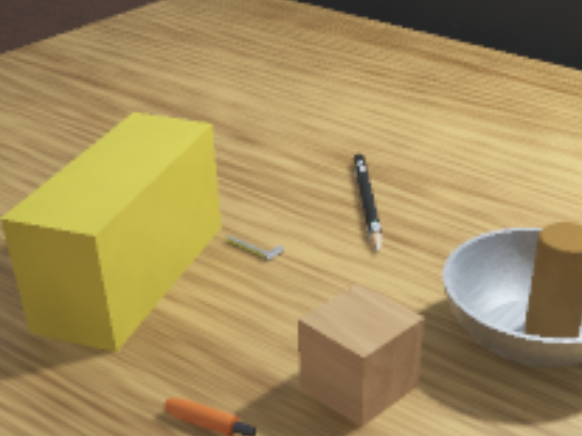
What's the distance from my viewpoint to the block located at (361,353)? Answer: 39.8 cm
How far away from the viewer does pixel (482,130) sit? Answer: 70.2 cm
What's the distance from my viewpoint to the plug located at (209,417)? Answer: 41.3 cm
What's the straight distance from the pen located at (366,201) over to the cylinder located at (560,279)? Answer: 18.2 cm
